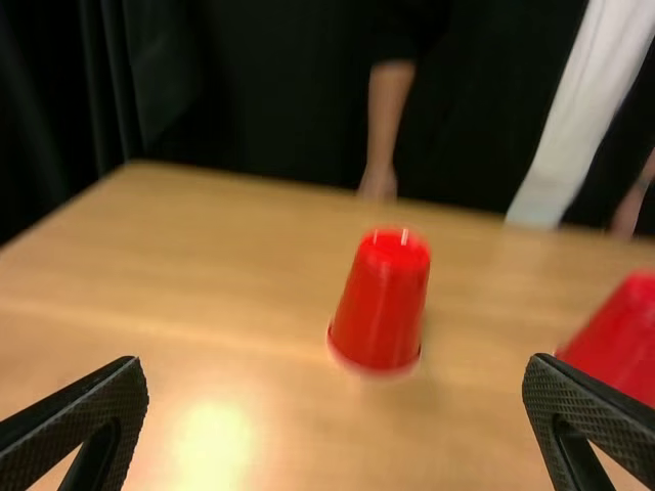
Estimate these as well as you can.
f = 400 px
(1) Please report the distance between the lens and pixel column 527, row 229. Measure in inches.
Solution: Approx. 25.5 inches.
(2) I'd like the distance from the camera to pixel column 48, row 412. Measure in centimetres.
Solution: Approx. 6.3 centimetres.
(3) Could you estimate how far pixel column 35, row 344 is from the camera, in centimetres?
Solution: Approx. 35.0 centimetres.
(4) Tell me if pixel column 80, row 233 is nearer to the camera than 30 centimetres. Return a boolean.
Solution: False
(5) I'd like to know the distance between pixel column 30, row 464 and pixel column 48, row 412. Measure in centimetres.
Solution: Approx. 0.9 centimetres.
